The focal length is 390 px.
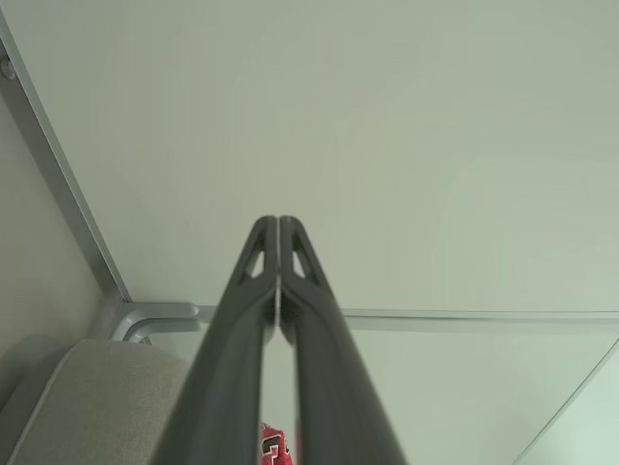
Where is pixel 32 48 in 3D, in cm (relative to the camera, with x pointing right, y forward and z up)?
(-40.9, 50.3, 27.3)

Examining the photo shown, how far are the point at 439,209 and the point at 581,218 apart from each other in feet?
0.79

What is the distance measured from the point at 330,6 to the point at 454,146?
28.4cm

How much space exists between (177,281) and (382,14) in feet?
2.18

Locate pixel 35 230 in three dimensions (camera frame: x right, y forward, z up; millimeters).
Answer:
(-508, 658, 3)

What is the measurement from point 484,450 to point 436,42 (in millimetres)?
1360

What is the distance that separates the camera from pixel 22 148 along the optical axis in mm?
620

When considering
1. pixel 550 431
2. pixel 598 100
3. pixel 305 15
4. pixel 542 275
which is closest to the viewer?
pixel 305 15

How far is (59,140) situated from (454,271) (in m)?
0.78

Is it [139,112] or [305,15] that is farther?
[139,112]

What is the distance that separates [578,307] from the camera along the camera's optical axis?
2.854ft

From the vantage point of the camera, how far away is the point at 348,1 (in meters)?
0.47

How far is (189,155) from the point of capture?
632mm

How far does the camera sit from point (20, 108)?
1.991 ft

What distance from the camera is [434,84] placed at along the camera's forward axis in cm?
54.7

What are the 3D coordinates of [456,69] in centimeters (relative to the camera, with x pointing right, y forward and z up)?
(20.1, 53.1, 22.3)

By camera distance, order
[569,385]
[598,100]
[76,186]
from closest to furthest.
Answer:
[598,100] < [76,186] < [569,385]

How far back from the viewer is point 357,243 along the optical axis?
766 millimetres

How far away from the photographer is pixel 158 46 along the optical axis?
509 mm

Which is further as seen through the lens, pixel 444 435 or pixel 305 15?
pixel 444 435

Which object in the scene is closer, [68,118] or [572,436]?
[68,118]

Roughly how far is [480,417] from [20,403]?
3.867ft

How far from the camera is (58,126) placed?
1.936ft
